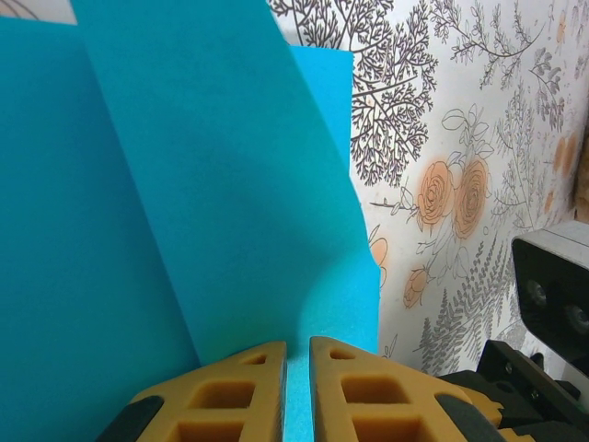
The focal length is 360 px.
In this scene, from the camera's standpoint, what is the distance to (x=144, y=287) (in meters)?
0.066

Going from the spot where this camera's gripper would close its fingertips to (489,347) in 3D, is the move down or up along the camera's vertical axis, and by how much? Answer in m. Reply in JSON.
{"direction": "down", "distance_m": 0.024}

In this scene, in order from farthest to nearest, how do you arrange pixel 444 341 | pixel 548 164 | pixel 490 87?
1. pixel 548 164
2. pixel 444 341
3. pixel 490 87

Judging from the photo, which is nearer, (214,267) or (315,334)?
(214,267)

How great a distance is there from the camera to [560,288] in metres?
0.124

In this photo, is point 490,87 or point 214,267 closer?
point 214,267

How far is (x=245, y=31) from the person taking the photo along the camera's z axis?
65mm

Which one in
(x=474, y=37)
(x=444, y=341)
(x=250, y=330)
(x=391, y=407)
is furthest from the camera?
(x=444, y=341)

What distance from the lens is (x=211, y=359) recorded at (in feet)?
0.252

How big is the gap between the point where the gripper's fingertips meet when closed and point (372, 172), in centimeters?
5.9

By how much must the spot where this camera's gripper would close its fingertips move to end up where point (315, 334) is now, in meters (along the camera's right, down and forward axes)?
(0.005, -0.005, 0.003)

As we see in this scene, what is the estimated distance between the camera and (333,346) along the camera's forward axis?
8.4 cm

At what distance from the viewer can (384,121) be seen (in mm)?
112

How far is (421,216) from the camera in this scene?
0.143 m

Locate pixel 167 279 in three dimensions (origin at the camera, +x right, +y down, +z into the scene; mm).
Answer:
(-23, 11, 68)

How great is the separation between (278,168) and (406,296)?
0.098 meters

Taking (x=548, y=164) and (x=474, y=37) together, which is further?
(x=548, y=164)

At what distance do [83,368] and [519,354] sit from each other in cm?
17.2

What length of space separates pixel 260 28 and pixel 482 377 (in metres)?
0.156

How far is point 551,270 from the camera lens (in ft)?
0.411

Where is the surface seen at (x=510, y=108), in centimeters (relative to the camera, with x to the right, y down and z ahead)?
(11.5, -5.9, 18.8)

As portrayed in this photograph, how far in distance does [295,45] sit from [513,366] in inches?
6.11

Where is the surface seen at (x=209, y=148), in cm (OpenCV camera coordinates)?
(-1.5, -1.3, 6.5)

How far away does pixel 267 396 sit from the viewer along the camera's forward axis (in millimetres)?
64

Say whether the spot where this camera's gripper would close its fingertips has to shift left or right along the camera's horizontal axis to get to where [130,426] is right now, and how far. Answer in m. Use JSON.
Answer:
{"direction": "left", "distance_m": 0.027}

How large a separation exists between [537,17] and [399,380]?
0.212 meters

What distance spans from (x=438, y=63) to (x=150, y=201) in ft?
0.374
